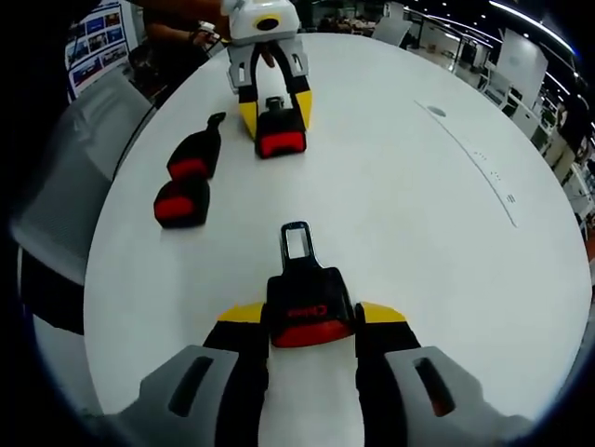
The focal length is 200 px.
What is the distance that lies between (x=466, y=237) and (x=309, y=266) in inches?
6.08

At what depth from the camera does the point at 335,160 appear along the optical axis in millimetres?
195

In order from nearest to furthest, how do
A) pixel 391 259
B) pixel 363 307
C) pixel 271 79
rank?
pixel 363 307
pixel 391 259
pixel 271 79

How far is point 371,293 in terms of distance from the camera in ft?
0.410

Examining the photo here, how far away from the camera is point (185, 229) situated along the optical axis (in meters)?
0.159

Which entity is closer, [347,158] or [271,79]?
[347,158]

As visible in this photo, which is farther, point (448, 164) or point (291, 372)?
point (448, 164)

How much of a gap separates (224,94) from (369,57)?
56.6 cm

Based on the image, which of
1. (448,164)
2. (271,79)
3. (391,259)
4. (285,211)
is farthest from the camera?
(271,79)

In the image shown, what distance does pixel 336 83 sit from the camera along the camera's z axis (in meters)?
0.326

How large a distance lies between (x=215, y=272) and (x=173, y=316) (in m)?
0.054

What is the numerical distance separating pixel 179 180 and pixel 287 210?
0.108m

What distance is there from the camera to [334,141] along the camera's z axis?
0.702 ft

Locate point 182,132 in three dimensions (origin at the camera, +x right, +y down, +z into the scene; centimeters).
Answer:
(-19.8, -14.1, 25.6)

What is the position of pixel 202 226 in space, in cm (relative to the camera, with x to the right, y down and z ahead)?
(-9.0, 0.7, 15.9)

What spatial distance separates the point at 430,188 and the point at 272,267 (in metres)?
0.172

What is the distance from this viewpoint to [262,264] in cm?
14.0

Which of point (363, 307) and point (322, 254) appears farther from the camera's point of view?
point (322, 254)

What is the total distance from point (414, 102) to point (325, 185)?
29.8 centimetres

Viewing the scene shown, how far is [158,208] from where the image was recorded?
13.9cm

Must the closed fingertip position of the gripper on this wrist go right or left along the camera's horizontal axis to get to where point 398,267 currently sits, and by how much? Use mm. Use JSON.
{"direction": "right", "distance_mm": 68}

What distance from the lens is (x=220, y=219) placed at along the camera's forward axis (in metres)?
0.163

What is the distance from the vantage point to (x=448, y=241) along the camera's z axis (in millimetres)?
141

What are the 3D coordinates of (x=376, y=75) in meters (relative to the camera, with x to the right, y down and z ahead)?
(0.181, -0.356, 0.372)

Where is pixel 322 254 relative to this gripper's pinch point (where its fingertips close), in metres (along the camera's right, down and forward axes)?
(0.010, -0.035, 0.017)

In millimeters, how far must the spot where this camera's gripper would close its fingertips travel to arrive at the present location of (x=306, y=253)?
40

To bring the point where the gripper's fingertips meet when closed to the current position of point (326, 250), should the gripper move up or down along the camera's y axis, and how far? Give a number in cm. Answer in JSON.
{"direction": "up", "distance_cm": 3.9}
